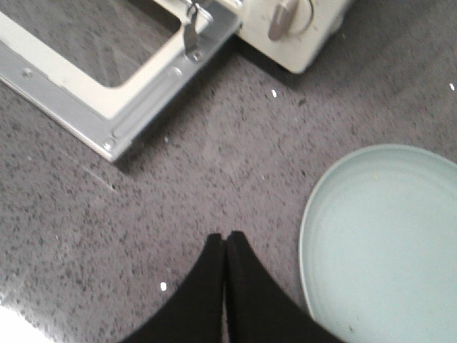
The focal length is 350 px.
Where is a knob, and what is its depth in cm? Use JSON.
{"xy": [285, 18], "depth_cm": 25.1}
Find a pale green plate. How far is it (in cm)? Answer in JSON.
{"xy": [385, 235], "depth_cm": 28.6}
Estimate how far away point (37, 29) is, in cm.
29.9
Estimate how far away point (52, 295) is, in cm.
22.2
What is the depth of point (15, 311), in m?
0.21
